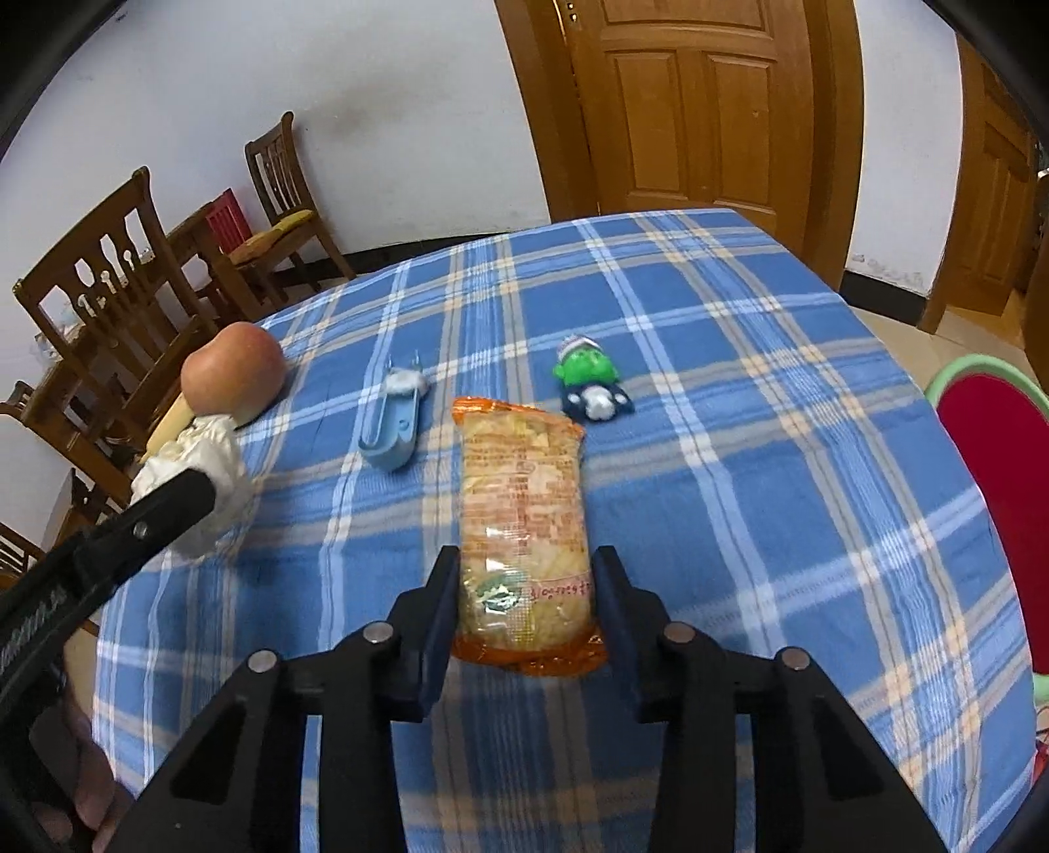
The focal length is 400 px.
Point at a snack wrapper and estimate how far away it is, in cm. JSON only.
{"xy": [526, 588], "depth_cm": 10.4}
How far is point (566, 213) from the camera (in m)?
1.143
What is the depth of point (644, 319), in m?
0.198
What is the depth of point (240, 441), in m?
0.214
